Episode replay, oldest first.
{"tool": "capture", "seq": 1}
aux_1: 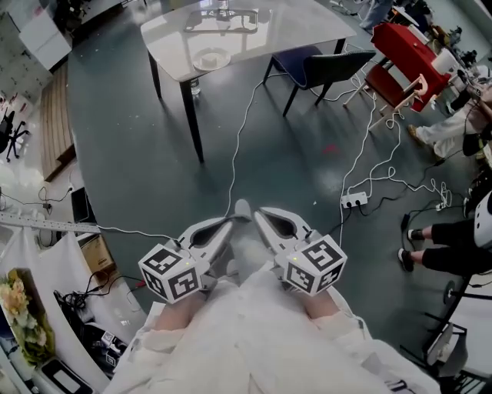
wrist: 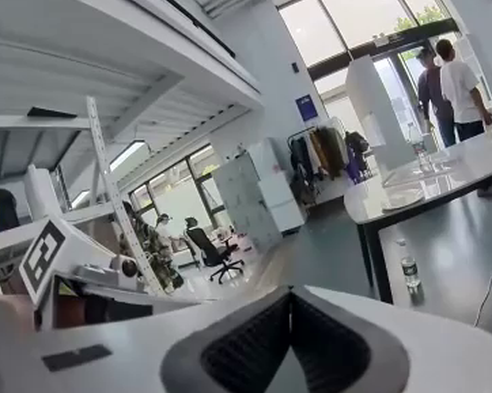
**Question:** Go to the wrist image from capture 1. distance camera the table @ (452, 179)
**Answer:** approx. 0.48 m

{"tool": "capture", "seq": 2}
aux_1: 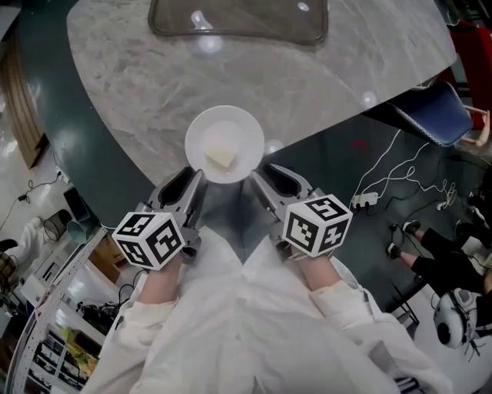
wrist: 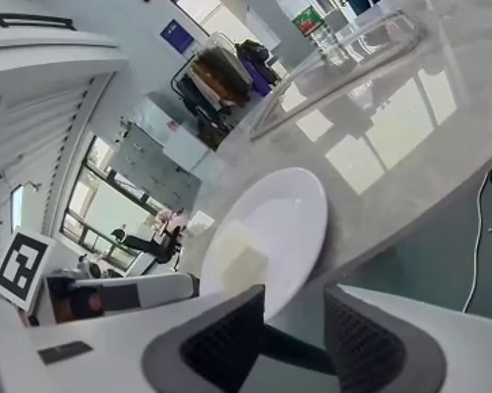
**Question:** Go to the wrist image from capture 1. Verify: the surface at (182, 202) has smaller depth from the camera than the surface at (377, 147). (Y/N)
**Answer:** N

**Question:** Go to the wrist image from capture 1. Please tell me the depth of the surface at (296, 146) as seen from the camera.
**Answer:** approx. 3.34 m

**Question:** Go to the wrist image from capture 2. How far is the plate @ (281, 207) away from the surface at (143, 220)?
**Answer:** approx. 4.87 m

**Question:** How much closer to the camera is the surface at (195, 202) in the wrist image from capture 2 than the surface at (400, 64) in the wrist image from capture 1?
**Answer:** 2.31 m

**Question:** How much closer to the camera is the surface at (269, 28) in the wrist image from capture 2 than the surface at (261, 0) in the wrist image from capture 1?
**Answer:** 1.92 m

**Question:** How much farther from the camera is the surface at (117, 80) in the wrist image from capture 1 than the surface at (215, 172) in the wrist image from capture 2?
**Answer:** 1.49 m

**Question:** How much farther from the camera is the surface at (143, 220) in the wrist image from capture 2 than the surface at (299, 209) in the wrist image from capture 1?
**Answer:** 1.07 m

